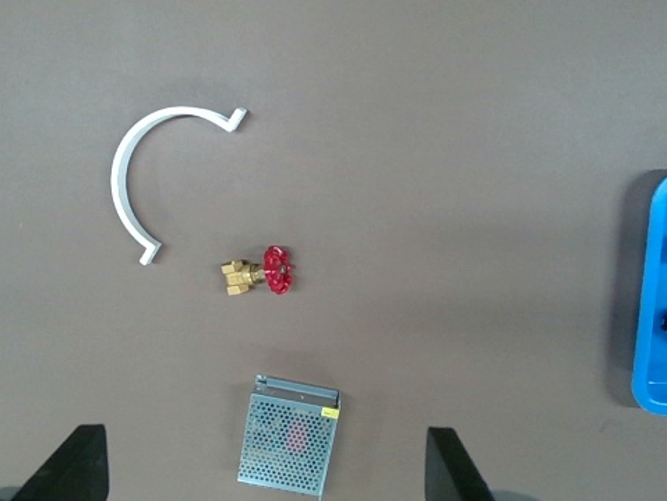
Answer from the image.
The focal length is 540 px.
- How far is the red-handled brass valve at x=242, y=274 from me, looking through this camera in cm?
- around 58.6 cm
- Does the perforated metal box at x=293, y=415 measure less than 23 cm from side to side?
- yes
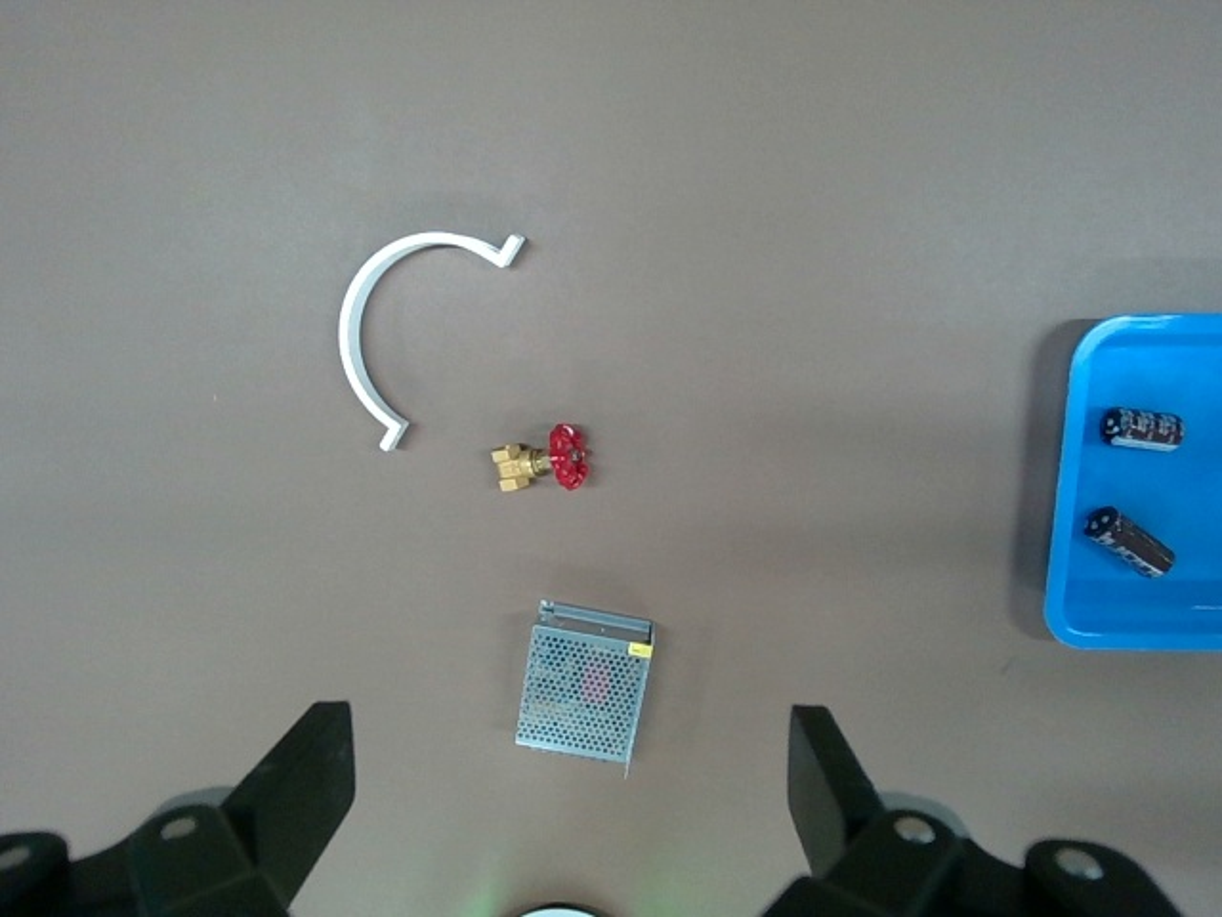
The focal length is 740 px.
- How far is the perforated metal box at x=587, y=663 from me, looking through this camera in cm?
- around 60.8 cm
